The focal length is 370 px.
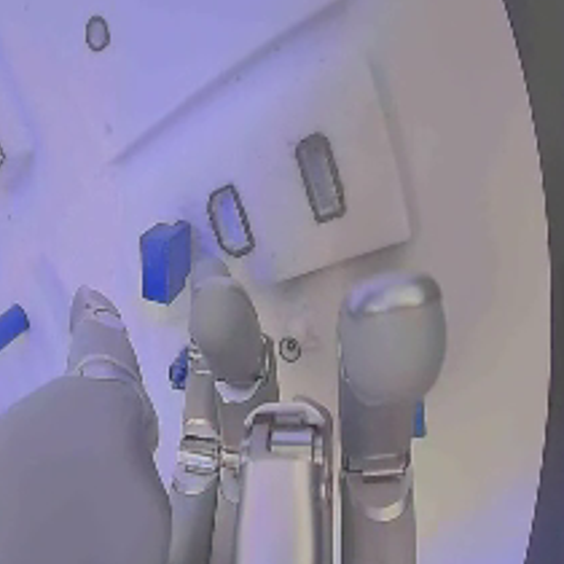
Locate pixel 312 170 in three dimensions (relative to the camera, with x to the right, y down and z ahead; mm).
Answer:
(12, -32, 134)

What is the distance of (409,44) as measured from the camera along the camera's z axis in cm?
11.9

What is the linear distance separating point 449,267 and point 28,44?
204mm

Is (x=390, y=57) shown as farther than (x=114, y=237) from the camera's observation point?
No

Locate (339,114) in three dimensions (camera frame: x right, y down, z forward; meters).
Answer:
(0.022, -0.046, 0.127)

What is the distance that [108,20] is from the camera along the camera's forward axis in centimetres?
13.2

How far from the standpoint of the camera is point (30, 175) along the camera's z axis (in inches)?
6.62

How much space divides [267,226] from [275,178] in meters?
0.015

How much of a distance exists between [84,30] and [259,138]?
88mm

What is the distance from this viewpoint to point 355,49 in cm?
12.3

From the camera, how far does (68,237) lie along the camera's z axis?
0.174 m

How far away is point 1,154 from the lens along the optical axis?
14.7 cm

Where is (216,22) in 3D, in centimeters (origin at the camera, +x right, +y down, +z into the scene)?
(-1.8, -7.7, 12.5)

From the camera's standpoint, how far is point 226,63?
5.07 inches

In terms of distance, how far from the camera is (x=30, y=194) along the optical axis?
17.2 centimetres

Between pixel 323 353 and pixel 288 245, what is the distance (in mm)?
41

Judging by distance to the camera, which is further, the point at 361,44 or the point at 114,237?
the point at 114,237

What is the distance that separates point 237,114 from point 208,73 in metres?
0.016

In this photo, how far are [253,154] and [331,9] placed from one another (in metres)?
0.050

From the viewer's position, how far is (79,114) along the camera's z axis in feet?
0.490

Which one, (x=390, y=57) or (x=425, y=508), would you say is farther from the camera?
(x=425, y=508)
